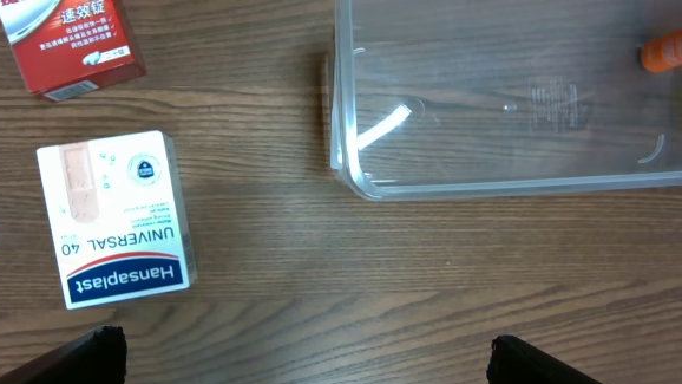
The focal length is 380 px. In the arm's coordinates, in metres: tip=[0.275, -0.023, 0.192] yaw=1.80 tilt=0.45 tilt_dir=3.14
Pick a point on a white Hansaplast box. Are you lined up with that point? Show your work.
White Hansaplast box: pixel (111, 184)
Where the gripper would land: (275, 251)
Offset right in the image: about -0.109 m
Offset up in the image: about 0.048 m
Image right, in the arm's axes = (cos(yaw), sin(yaw)) = (cos(1.80), sin(1.80)) = (-0.227, 0.974)
Image up, in the arm's axes = (-sin(yaw), cos(yaw)) = (-0.974, -0.227)
Move = offset right * image right + offset up * image up = -0.109 * (-0.227, 0.974) + 0.048 * (-0.974, -0.227) = (-0.022, -0.117) m
New position = tip + move = (0.275, -0.023) + (-0.022, -0.117) = (0.253, -0.140) m
Distance to move = sqrt((-0.022)^2 + (-0.117)^2) = 0.119 m
Lined up (within 0.02 m)? 0.119 >= 0.02, so no
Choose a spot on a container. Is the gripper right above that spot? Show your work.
Container: pixel (497, 101)
Where the gripper would land: (275, 251)
Offset right in the image: about 0.179 m
Offset up in the image: about 0.121 m
Image right, in the arm's axes = (cos(yaw), sin(yaw)) = (cos(1.80), sin(1.80)) = (-0.227, 0.974)
Image up, in the arm's axes = (-sin(yaw), cos(yaw)) = (-0.974, -0.227)
Move = offset right * image right + offset up * image up = 0.179 * (-0.227, 0.974) + 0.121 * (-0.974, -0.227) = (-0.158, 0.147) m
New position = tip + move = (0.275, -0.023) + (-0.158, 0.147) = (0.117, 0.124) m
Distance to move = sqrt((-0.158)^2 + 0.147^2) = 0.216 m
Lined up (within 0.02 m)? 0.216 >= 0.02, so no
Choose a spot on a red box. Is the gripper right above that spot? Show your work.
Red box: pixel (77, 54)
Where the gripper would land: (275, 251)
Offset right in the image: about -0.132 m
Offset up in the image: about 0.134 m
Image right, in the arm's axes = (cos(yaw), sin(yaw)) = (cos(1.80), sin(1.80)) = (-0.227, 0.974)
Image up, in the arm's axes = (-sin(yaw), cos(yaw)) = (-0.974, -0.227)
Move = offset right * image right + offset up * image up = -0.132 * (-0.227, 0.974) + 0.134 * (-0.974, -0.227) = (-0.101, -0.159) m
New position = tip + move = (0.275, -0.023) + (-0.101, -0.159) = (0.174, -0.182) m
Distance to move = sqrt((-0.101)^2 + (-0.159)^2) = 0.188 m
Lined up (within 0.02 m)? 0.188 >= 0.02, so no
